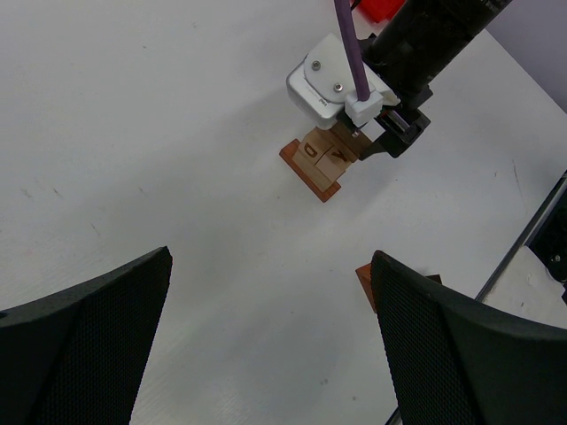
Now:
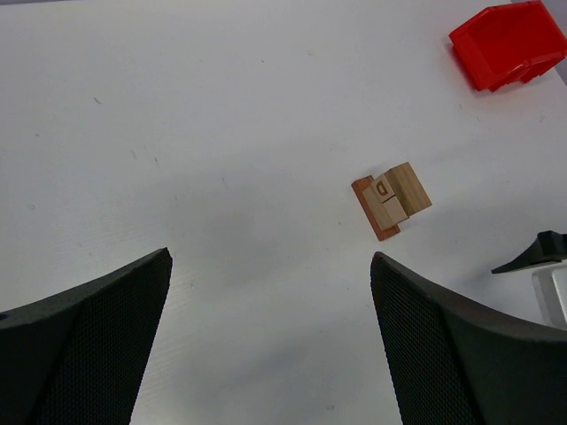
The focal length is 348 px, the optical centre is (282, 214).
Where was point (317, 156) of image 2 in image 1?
[235, 134]
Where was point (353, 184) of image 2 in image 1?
[280, 153]
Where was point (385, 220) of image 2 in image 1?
[323, 180]
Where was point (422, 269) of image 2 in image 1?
[372, 217]
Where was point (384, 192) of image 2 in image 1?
[313, 153]
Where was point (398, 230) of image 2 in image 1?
[338, 186]
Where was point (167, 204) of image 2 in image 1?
[85, 235]
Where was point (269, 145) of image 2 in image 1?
[180, 137]
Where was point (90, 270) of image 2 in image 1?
hidden
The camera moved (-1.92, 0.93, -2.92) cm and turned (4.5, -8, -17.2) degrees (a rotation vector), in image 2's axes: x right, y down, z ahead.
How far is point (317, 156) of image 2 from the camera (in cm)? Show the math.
Match in image 1: (235, 134)
Lens distortion: small
Without the rotation = (235, 134) rotated by (-4.5, 8, 17.2) degrees = (305, 159)
Disparity in x = 305 - 317 = -12 px
Pixels from centre = 305 - 282 = 23 px
Depth = (focal length * move right - pixels from centre * move ahead) / disparity = (348 * (-1.92) - 23 * (-2.92)) / (-12) = (-668.16 - (-67.16)) / (-12) = -601 / (-12) = 50.1 cm
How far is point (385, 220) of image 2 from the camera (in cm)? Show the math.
Match in image 1: (323, 180)
Lens distortion: small
Without the rotation = (323, 180) rotated by (-4.5, 8, 17.2) degrees = (377, 228)
Disparity in x = 377 - 385 = -8 px, too small to triangulate
Depth ~ 44.9 cm
